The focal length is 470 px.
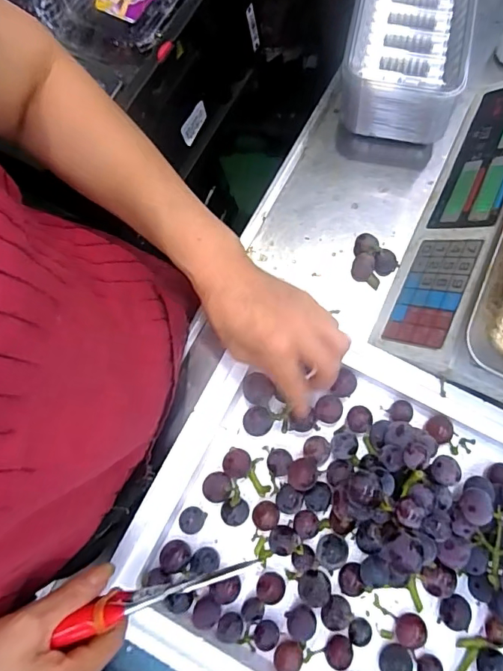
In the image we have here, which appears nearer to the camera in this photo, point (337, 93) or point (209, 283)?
point (209, 283)

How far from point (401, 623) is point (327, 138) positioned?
0.480 metres

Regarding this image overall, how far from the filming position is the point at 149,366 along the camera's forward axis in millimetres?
391

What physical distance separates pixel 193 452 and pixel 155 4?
1.860 feet

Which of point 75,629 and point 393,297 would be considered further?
point 393,297

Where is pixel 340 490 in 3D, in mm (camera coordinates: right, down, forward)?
(80, 127, 402)

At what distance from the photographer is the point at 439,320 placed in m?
0.391

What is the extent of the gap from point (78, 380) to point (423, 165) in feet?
1.389

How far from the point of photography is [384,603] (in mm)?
416

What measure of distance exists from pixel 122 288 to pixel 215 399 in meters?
0.125

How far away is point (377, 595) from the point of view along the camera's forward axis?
0.417m

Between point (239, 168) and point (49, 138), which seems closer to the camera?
point (49, 138)

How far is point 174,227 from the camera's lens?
344mm

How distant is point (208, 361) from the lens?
489 mm

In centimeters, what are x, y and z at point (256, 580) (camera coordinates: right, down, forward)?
(1.1, 21.0, 43.7)

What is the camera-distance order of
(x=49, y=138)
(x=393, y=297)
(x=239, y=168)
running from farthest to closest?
1. (x=239, y=168)
2. (x=393, y=297)
3. (x=49, y=138)

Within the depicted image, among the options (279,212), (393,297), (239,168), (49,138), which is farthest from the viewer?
(239,168)

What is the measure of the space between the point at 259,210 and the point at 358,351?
19.9 cm

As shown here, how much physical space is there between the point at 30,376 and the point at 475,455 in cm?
36.8

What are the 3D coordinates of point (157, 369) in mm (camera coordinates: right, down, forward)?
(-72, 24, 403)

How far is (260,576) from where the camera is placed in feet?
1.409

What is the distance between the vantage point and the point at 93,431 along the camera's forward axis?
12.48 inches

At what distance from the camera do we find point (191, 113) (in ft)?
2.276
